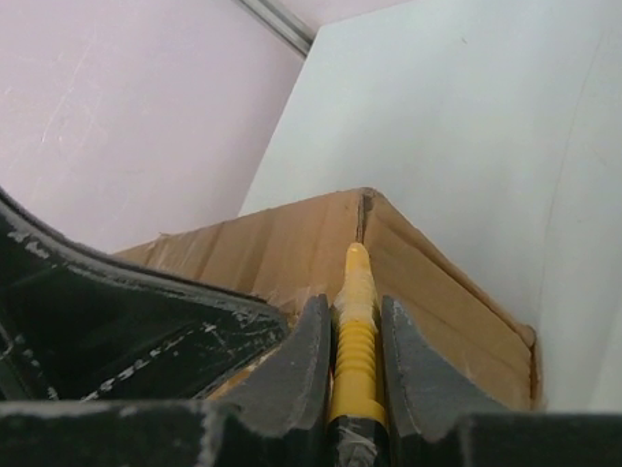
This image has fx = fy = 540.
Query: Depth estimate for pixel (177, 347), please.
A) 18 cm B) 9 cm C) 4 cm
Result: A) 18 cm
Query: Can you measure pixel (226, 333) to pixel (505, 389)?
A) 176 cm B) 38 cm C) 82 cm D) 18 cm
Result: D) 18 cm
Query: How far does the camera sit from pixel (226, 333)?
A) 19 cm B) 39 cm
Result: A) 19 cm
Query: Work out how far pixel (550, 299) is from the camera's viewpoint.
A) 123 cm B) 228 cm C) 36 cm D) 66 cm
Result: C) 36 cm
Query: What's the camera's distance to pixel (34, 389)?
A) 8 cm B) 30 cm C) 15 cm
Result: C) 15 cm
Query: Find the distance between pixel (505, 389) and the camera.
A) 6 cm B) 64 cm C) 13 cm D) 29 cm
Result: D) 29 cm
Query: Pixel (584, 194) is how far from the camera?
A) 37 cm B) 9 cm C) 23 cm D) 14 cm
Result: A) 37 cm
